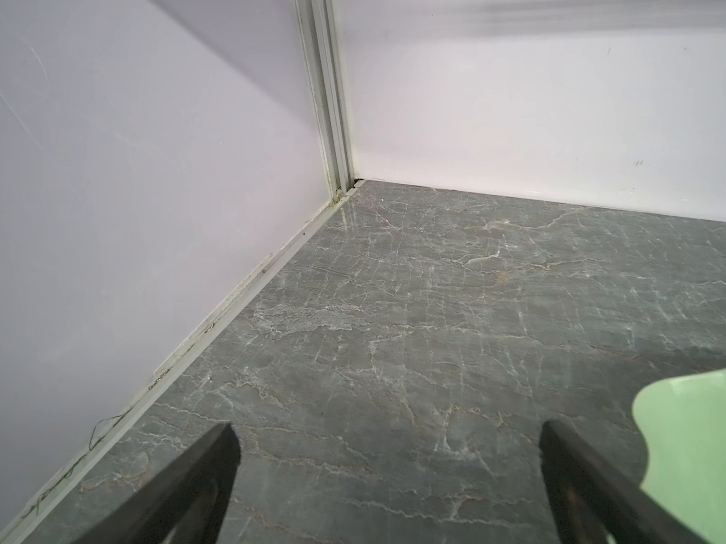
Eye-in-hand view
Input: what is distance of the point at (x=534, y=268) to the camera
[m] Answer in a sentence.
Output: The distance between the camera and the point at (x=534, y=268) comes out to 0.290 m.
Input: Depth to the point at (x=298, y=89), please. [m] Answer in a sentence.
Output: The photo places the point at (x=298, y=89) at a depth of 0.408 m.
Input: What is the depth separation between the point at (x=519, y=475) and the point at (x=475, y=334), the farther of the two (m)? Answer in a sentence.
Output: The range offset of the point at (x=475, y=334) beyond the point at (x=519, y=475) is 0.073 m.
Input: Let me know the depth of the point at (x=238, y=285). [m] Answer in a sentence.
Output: The distance from the camera to the point at (x=238, y=285) is 0.375 m.
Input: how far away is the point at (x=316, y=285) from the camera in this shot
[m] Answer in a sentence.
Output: The point at (x=316, y=285) is at a depth of 0.309 m.
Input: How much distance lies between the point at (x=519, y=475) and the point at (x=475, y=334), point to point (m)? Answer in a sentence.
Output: The point at (x=519, y=475) and the point at (x=475, y=334) sit about 0.096 m from each other.
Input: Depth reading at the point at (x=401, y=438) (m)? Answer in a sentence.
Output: The point at (x=401, y=438) has a depth from the camera of 0.194 m.
